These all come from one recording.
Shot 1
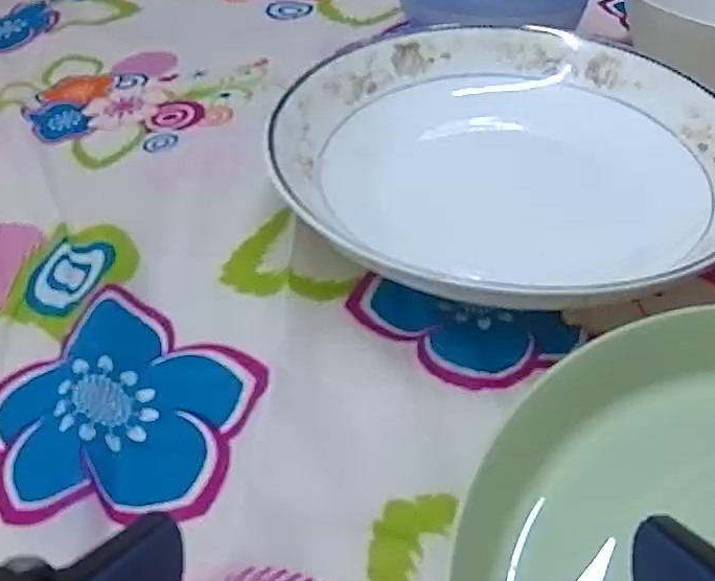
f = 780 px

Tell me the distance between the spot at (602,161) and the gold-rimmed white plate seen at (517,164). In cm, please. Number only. 3.4
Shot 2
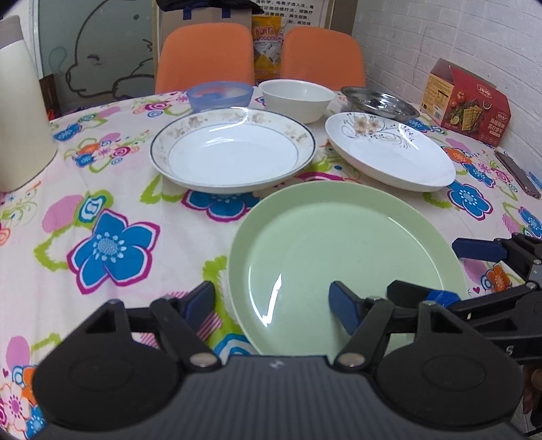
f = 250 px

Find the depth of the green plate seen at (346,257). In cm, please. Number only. 18.8
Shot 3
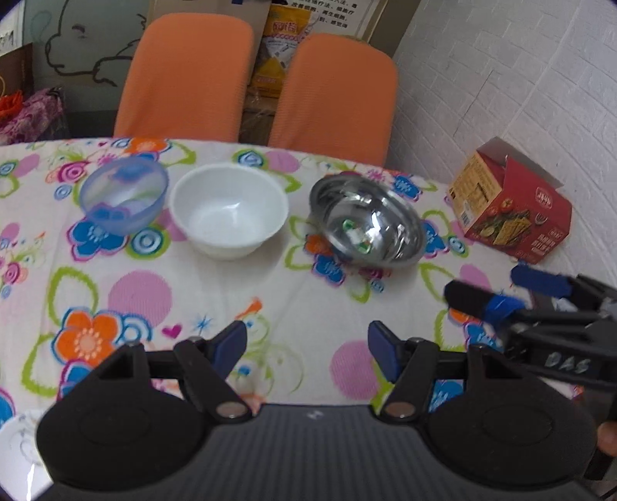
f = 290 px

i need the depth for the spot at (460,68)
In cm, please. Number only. 68.4
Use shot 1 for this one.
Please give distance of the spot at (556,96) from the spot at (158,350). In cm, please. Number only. 19.4
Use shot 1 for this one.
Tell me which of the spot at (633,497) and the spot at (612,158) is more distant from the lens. spot at (612,158)
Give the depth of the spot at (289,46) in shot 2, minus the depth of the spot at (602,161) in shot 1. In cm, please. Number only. 48.8
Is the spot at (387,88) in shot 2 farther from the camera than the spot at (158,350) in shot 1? yep
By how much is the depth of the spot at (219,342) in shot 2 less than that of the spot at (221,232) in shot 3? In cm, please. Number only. 15.7
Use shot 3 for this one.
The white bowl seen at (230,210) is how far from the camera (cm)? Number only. 31.1
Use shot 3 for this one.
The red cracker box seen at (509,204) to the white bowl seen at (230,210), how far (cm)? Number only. 40.6
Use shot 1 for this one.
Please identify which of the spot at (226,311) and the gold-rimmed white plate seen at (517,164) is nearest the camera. spot at (226,311)
